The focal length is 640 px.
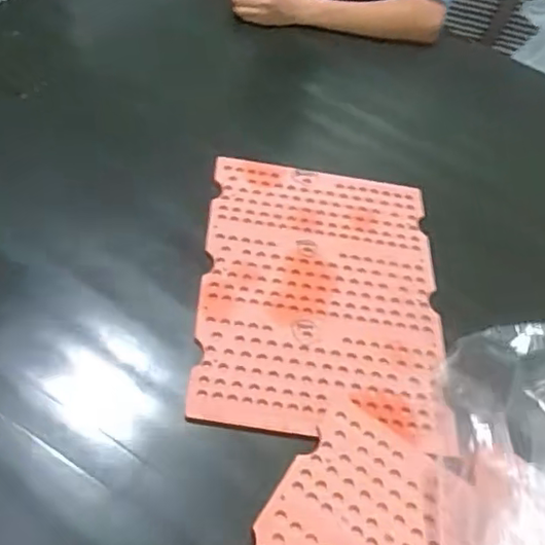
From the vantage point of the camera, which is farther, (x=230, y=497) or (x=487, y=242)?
(x=487, y=242)

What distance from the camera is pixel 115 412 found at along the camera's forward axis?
2.164 ft

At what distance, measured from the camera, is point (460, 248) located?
92.8 cm

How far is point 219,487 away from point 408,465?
191 millimetres

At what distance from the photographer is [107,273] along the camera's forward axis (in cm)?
73.1

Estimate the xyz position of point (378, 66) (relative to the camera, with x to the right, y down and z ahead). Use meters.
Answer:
(0.180, -0.351, 1.072)

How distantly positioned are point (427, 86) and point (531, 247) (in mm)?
314

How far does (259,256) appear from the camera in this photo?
0.792 metres

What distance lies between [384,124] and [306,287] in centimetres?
36.1

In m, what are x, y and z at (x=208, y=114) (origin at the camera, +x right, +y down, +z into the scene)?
(-0.096, -0.237, 0.932)

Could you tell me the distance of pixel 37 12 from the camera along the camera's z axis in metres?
0.994

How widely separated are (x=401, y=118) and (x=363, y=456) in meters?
0.555

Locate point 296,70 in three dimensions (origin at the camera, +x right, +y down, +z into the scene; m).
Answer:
(0.041, -0.339, 1.047)

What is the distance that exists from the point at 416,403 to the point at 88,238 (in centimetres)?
41.6

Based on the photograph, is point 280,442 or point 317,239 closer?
point 280,442

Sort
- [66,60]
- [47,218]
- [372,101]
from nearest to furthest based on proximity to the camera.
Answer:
[47,218] < [66,60] < [372,101]

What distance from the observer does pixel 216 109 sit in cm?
94.8

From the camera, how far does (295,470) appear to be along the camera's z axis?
65.0 centimetres

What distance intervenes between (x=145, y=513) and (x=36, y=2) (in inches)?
32.78

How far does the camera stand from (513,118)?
99.8 cm

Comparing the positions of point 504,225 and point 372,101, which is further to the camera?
point 372,101

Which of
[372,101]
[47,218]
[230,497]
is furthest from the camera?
[372,101]

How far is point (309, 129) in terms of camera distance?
0.973 meters
